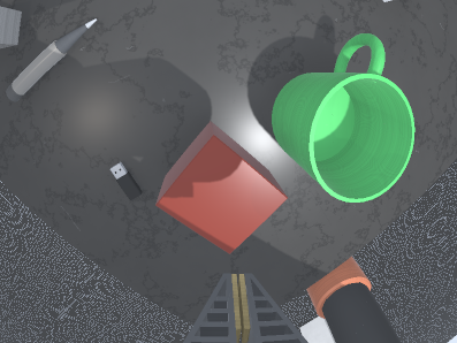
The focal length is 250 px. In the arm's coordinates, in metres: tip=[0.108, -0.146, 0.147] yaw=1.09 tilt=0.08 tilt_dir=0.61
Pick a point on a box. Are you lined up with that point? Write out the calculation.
Box: at (220, 190)
Where the gripper would land: (224, 208)
Gap right in the image ≈ -0.002 m
Gap up in the image ≈ 0.013 m
Image right, in the arm's axes = (cos(yaw), sin(yaw)) = (cos(1.09), sin(1.09)) = (0.462, 0.887)
Image up, in the arm's axes = (-sin(yaw), cos(yaw)) = (-0.887, 0.462)
Move = gap right × image right + gap up × image up = -0.002 × (0.462, 0.887) + 0.013 × (-0.887, 0.462) = (-0.012, 0.004) m
Goal = tip + move = (0.108, -0.146) + (-0.012, 0.004) = (0.096, -0.142) m
Length of the move = √((-0.012)² + 0.004²) = 0.013 m
Lined up (within 0.02 m)? 0.013 < 0.02, so yes
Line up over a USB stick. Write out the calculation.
USB stick: at (126, 181)
Where the gripper would land: (224, 208)
Gap right in the image ≈ -0.086 m
Gap up in the image ≈ 0.001 m
Image right, in the arm's axes = (cos(yaw), sin(yaw)) = (cos(1.09), sin(1.09)) = (0.462, 0.887)
Image up, in the arm's axes = (-sin(yaw), cos(yaw)) = (-0.887, 0.462)
Move = gap right × image right + gap up × image up = -0.086 × (0.462, 0.887) + 0.001 × (-0.887, 0.462) = (-0.041, -0.076) m
Goal = tip + move = (0.108, -0.146) + (-0.041, -0.076) = (0.067, -0.222) m
Length of the move = √((-0.041)² + (-0.076)²) = 0.086 m
Lined up before moving (within 0.02 m)? 0.086 ≥ 0.02, so no
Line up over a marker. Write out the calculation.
Marker: at (44, 62)
Where the gripper would land: (224, 208)
Gap right in the image ≈ -0.153 m
Gap up in the image ≈ 0.120 m
Image right, in the arm's axes = (cos(yaw), sin(yaw)) = (cos(1.09), sin(1.09)) = (0.462, 0.887)
Image up, in the arm's axes = (-sin(yaw), cos(yaw)) = (-0.887, 0.462)
Move = gap right × image right + gap up × image up = -0.153 × (0.462, 0.887) + 0.120 × (-0.887, 0.462) = (-0.177, -0.080) m
Goal = tip + move = (0.108, -0.146) + (-0.177, -0.080) = (-0.069, -0.226) m
Length of the move = √((-0.177)² + (-0.080)²) = 0.194 m
Lined up before moving (within 0.02 m)? 0.194 ≥ 0.02, so no
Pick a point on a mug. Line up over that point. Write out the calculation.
Mug: at (348, 126)
Where the gripper would land: (224, 208)
Gap right in the image ≈ 0.125 m
Gap up in the image ≈ 0.056 m
Image right, in the arm's axes = (cos(yaw), sin(yaw)) = (cos(1.09), sin(1.09)) = (0.462, 0.887)
Image up, in the arm's axes = (-sin(yaw), cos(yaw)) = (-0.887, 0.462)
Move = gap right × image right + gap up × image up = 0.125 × (0.462, 0.887) + 0.056 × (-0.887, 0.462) = (0.008, 0.137) m
Goal = tip + move = (0.108, -0.146) + (0.008, 0.137) = (0.116, -0.009) m
Length of the move = √(0.008² + 0.137²) = 0.137 m
Lined up before moving (within 0.02 m)? 0.137 ≥ 0.02, so no
